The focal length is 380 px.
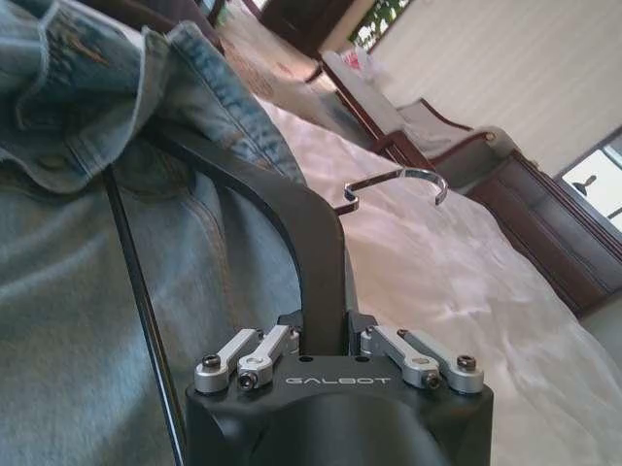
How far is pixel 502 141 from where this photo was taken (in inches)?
105.24

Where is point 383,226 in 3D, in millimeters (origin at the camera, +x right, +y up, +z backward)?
(124, 15, -617)

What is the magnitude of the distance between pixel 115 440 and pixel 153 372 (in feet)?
0.12

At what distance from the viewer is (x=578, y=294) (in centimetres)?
243.4

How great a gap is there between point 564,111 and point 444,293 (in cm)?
318.3

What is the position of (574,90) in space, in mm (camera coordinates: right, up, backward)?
(2090, 1135, -2940)

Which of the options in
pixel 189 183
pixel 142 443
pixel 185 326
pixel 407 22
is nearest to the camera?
pixel 142 443

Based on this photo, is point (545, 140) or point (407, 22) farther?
point (407, 22)

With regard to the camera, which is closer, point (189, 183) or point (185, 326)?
point (185, 326)

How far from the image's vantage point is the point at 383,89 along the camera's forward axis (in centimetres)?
405.4

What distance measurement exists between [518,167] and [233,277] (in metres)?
2.93

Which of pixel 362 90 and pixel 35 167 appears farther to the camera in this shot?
pixel 362 90

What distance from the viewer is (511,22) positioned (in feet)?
10.75

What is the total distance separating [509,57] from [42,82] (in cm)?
387.1

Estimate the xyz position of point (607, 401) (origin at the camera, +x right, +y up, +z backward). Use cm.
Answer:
(67.6, -37.3, -84.8)

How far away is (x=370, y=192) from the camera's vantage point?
695 mm

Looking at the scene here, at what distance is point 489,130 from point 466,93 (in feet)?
3.51

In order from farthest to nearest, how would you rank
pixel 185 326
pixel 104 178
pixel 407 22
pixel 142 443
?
pixel 407 22, pixel 104 178, pixel 185 326, pixel 142 443

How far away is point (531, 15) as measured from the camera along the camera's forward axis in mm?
3184

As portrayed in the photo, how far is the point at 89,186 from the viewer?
11.28 inches

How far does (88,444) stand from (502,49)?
401.5 centimetres

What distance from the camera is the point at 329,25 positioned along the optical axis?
182.46 inches

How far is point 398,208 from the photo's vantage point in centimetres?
76.8
